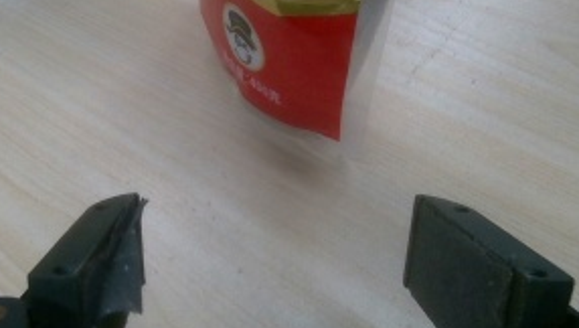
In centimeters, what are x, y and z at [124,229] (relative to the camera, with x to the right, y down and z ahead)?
(-3.2, 1.3, 8.1)

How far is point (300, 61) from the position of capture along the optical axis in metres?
0.128

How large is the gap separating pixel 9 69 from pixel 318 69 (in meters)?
0.142

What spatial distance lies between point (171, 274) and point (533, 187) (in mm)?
126

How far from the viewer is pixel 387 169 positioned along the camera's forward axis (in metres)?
0.162

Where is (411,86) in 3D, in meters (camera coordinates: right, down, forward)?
(0.048, -0.031, 0.186)

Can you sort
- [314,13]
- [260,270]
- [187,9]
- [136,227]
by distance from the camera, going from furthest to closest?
[187,9]
[260,270]
[314,13]
[136,227]

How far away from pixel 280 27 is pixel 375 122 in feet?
0.221

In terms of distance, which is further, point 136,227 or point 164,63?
point 164,63

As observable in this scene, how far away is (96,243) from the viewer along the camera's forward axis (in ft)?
0.230

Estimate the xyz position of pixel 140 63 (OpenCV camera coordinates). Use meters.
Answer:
(-0.065, -0.043, 0.187)

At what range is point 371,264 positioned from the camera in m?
0.141

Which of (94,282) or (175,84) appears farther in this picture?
(175,84)

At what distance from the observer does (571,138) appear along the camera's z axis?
0.571 feet

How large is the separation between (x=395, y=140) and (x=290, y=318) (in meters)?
0.078

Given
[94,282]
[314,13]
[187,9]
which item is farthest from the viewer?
[187,9]

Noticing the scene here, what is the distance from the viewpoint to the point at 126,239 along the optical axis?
0.082 m

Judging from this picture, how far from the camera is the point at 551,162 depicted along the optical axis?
0.550ft

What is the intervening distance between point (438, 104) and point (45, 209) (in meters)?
0.152

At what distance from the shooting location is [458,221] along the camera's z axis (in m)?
0.087

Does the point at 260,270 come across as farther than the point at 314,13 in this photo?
Yes

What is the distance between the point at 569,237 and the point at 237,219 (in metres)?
0.106

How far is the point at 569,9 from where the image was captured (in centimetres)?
21.7
